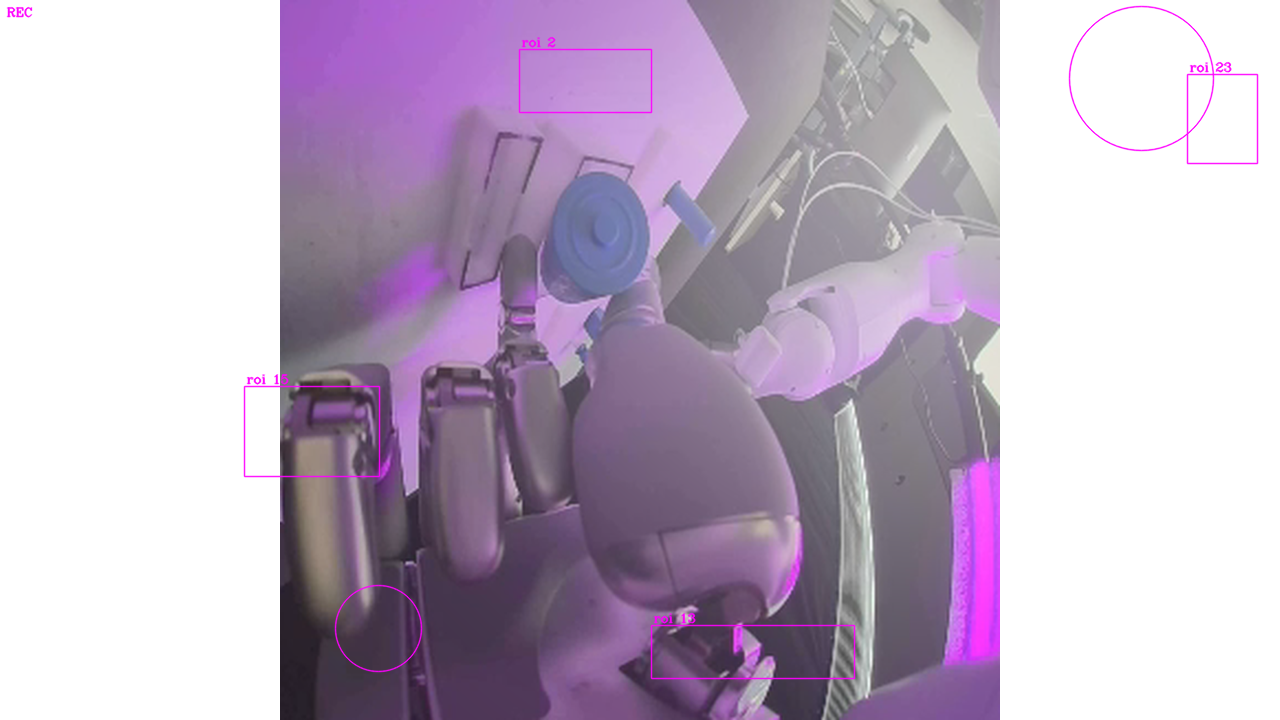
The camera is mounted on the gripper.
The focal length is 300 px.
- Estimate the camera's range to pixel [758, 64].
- 8.0 inches
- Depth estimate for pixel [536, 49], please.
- 2.6 inches
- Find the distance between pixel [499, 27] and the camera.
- 2.1 inches
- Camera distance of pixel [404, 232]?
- 2.8 inches
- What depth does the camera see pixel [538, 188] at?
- 3.6 inches
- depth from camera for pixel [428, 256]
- 3.3 inches
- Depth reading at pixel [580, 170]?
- 3.7 inches
